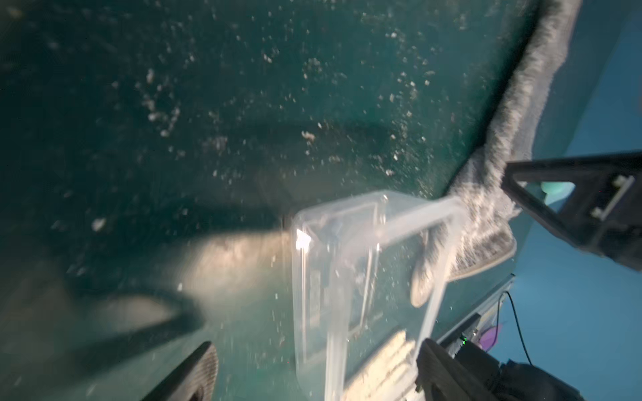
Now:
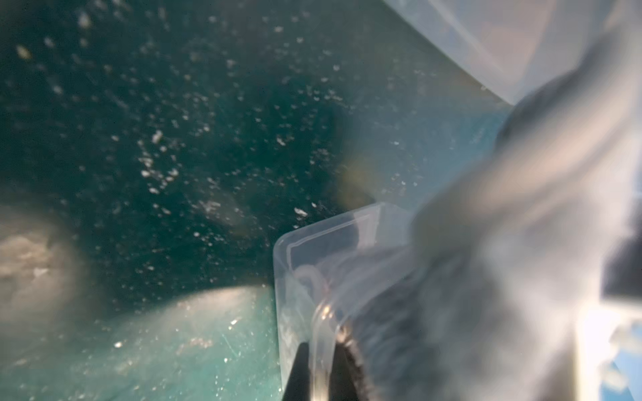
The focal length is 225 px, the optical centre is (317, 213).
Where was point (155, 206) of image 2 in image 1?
[170, 149]
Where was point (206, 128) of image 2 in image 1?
[191, 58]
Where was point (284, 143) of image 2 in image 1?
[271, 59]
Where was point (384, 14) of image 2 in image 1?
out of view
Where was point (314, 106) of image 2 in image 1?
[292, 9]
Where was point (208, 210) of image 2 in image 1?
[218, 146]
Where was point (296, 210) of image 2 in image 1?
[303, 133]
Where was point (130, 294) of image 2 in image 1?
[174, 239]
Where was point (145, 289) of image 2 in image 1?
[186, 233]
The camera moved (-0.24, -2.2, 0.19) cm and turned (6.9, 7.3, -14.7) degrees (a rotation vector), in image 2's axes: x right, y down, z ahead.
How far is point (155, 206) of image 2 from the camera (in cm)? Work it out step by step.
Same point in image 1: (170, 149)
Lens distortion: small
With the camera's turn undone = (170, 149) rotated by (-6.9, -7.3, 14.7) degrees = (152, 132)
Disparity in y = 132 - 206 = -74 px
Pixels from centre = 132 - 213 = -81 px
Depth = (focal length × move down - pixels from centre × move ahead) / disparity = (225 × (-2.2) - (-81) × 0.19) / (-74) = (-495 - (-15.39)) / (-74) = -479.61 / (-74) = 6.5 cm
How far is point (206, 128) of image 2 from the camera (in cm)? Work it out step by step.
Same point in image 1: (191, 58)
Lens distortion: small, but non-square pixels can throw off triangulation
Depth ≈ 6.8 cm
